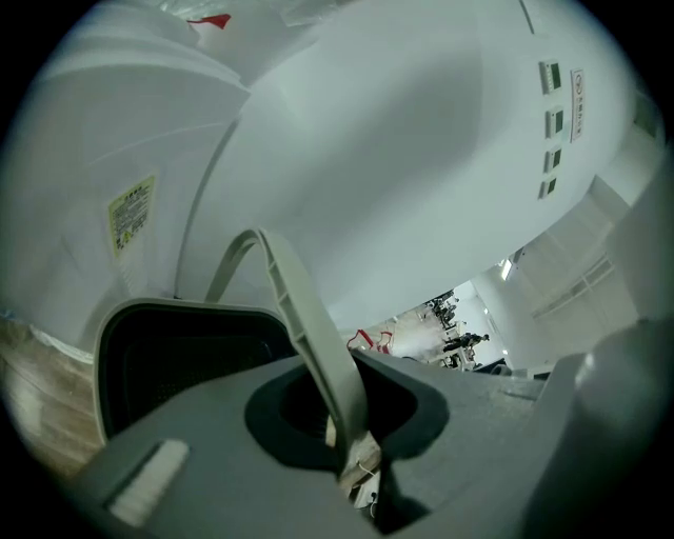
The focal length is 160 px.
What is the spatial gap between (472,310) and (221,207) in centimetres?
638.5

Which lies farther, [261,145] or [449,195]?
[449,195]

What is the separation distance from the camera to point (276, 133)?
0.200 m

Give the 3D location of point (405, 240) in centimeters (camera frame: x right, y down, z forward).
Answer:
(19.7, -9.0, 43.5)

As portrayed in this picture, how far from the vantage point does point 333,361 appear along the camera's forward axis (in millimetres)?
77

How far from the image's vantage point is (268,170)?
0.244 metres

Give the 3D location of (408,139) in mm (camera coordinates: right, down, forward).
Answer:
(130, -246, 231)

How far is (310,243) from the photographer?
39.2cm

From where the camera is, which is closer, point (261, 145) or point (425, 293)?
point (261, 145)

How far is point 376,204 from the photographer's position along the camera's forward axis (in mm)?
334

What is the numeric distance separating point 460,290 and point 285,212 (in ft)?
19.851

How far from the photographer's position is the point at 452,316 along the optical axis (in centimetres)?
448.6

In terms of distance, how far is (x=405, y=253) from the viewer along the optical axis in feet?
1.567

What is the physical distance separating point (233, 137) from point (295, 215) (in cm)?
18.7

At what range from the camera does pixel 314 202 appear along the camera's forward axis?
311 millimetres

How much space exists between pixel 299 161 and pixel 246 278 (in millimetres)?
367

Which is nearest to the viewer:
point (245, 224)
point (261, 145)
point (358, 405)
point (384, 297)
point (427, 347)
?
point (358, 405)

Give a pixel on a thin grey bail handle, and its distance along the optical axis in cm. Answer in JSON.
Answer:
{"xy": [300, 316], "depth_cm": 8.4}
